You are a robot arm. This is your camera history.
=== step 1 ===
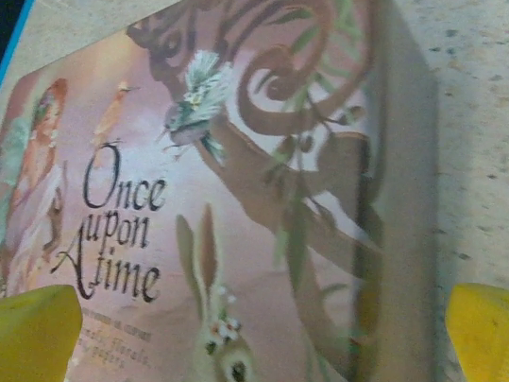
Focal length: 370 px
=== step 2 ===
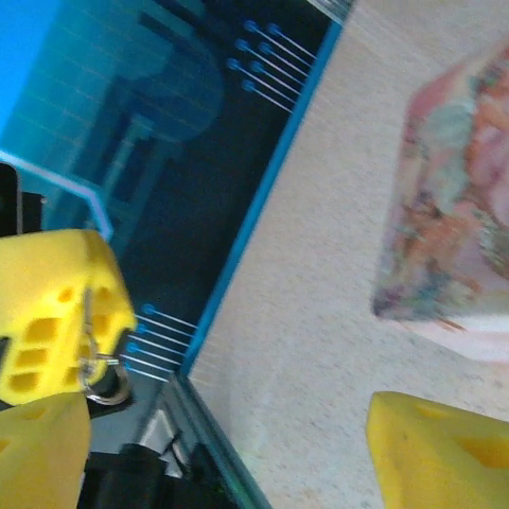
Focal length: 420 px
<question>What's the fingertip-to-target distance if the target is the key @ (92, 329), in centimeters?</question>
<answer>6.7</answer>
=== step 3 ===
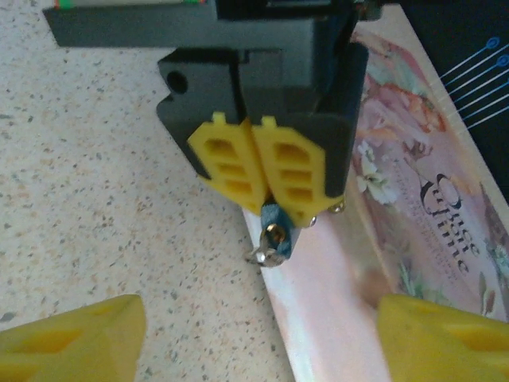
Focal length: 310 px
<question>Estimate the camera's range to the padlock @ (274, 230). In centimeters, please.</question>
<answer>11.3</answer>
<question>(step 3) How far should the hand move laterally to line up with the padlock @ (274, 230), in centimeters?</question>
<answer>0.5 right</answer>
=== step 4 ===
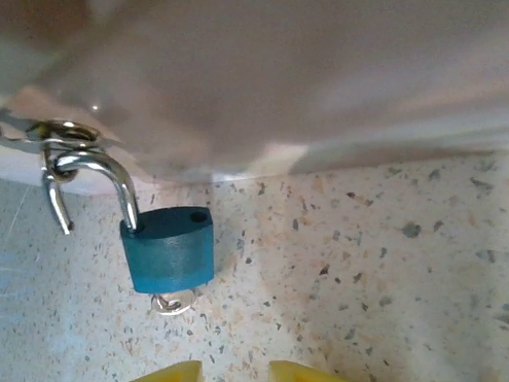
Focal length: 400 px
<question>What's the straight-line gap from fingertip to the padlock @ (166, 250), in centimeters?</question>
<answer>3.7</answer>
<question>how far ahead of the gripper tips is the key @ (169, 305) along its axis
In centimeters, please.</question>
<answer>4.9</answer>
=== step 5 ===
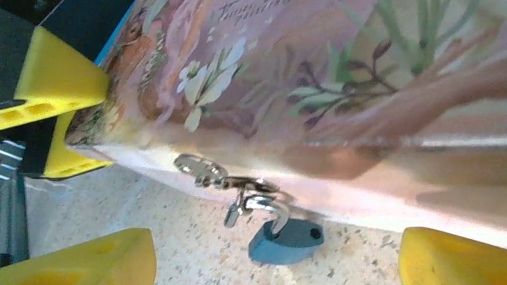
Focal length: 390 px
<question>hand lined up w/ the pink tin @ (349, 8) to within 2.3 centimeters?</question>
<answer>no</answer>
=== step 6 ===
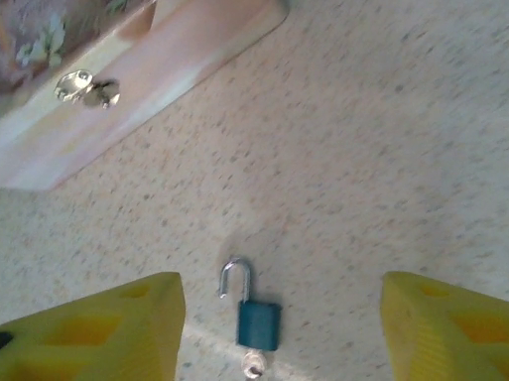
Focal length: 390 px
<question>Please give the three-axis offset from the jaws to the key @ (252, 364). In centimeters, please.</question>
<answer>1.6 left, 14.1 down, 7.7 forward</answer>
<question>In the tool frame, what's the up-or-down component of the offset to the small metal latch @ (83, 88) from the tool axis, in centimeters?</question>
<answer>0.6 up</answer>
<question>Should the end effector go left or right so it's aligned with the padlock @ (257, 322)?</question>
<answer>left</answer>
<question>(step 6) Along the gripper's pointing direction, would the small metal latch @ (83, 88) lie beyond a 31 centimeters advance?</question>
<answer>no</answer>
